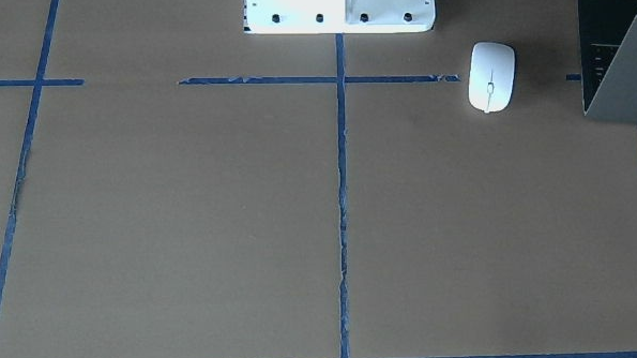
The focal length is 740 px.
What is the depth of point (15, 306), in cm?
84.7
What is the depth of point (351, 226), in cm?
91.2
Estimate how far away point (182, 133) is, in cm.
95.6
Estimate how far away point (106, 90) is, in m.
0.971
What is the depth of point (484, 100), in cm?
96.8
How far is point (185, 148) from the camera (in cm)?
94.3
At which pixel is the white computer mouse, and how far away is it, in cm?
(490, 88), 97.2 cm
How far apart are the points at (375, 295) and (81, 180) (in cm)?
39.5
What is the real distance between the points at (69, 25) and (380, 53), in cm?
42.9
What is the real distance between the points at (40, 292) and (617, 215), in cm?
69.9
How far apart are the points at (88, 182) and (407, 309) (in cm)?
42.8
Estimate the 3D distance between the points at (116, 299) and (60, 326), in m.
0.067
